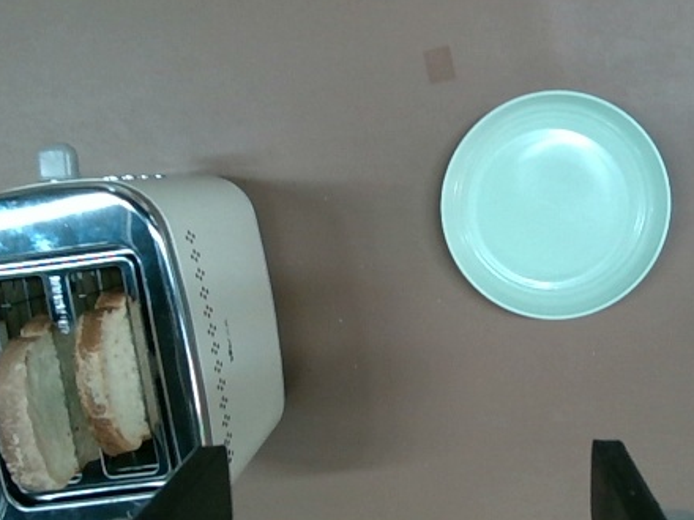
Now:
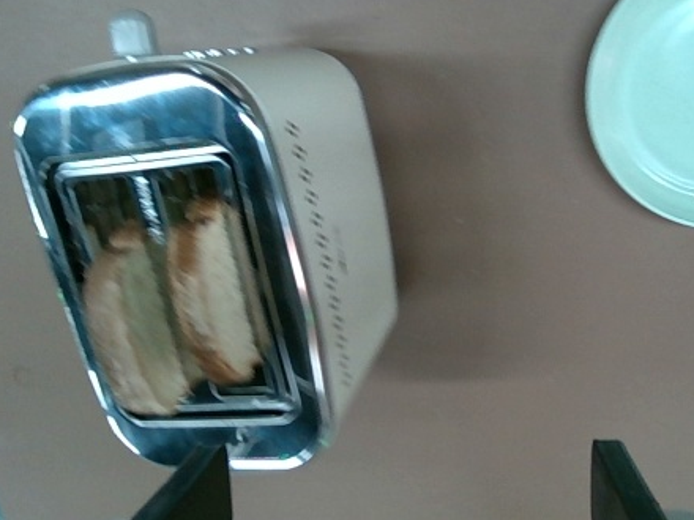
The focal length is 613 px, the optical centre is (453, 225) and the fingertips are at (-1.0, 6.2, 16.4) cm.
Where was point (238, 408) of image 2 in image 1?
[125, 487]
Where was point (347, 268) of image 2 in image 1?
[234, 355]
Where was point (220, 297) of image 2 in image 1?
[118, 375]
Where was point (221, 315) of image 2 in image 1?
[118, 390]
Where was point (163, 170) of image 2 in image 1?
[75, 270]
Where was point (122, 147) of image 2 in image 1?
[41, 251]
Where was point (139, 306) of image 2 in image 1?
[42, 387]
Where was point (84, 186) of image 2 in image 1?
out of view
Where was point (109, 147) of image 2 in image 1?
[29, 251]
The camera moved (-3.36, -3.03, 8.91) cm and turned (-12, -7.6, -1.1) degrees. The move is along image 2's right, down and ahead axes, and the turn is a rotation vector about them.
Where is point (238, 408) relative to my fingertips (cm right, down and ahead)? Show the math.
In image 1: (125, 487)
Lens distortion: small
Corrected for the turn = (125, 487) rotated by (12, 7.6, 1.1) degrees = (236, 331)
Parallax in y = 331 - 408 = -77 px
Pixels from centre = 331 - 225 = 106 px
Depth = (focal length · move down - pixels from centre · move ahead) / parallax = (613 · (-3.03) - 106 · 8.91) / (-77) = (-1857.39 - 944.46) / (-77) = -2801.85 / (-77) = 36.4 cm
Right of the camera = (x - centre x) · depth / focal length = (238 - 453) · 36.4 / 613 = -12.8 cm
Down from the camera = (y - centre y) · depth / focal length = (408 - 225) · 36.4 / 613 = 10.9 cm
Offset = (right, down, depth) - fingertips = (-12.8, 10.9, 36.4) - (-1.0, 6.2, 16.4) = (-11.8, 4.7, 20.0) cm
Between the fingers? no
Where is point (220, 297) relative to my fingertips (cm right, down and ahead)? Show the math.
In image 1: (118, 375)
Lens distortion: small
Corrected for the turn = (118, 375) rotated by (12, 7.6, 1.1) degrees = (223, 234)
Parallax in y = 234 - 297 = -63 px
Pixels from centre = 234 - 225 = 9 px
Depth = (focal length · move down - pixels from centre · move ahead) / parallax = (613 · (-3.03) - 9 · 8.91) / (-63) = (-1857.39 - 80.19) / (-63) = -1937.58 / (-63) = 30.8 cm
Right of the camera = (x - centre x) · depth / focal length = (220 - 453) · 30.8 / 613 = -11.7 cm
Down from the camera = (y - centre y) · depth / focal length = (297 - 225) · 30.8 / 613 = 3.6 cm
Offset = (right, down, depth) - fingertips = (-11.7, 3.6, 30.8) - (-1.0, 6.2, 16.4) = (-10.7, -2.6, 14.4) cm
Between the fingers? no
